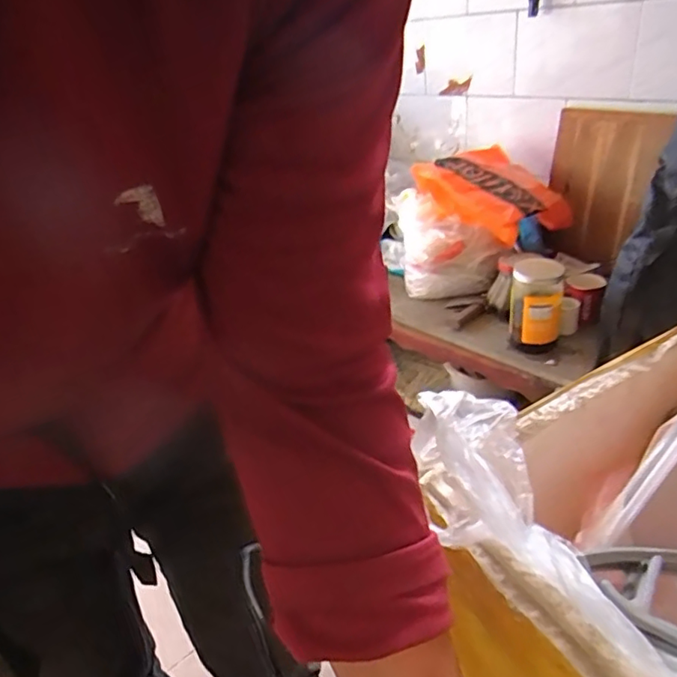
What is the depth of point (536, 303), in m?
1.08
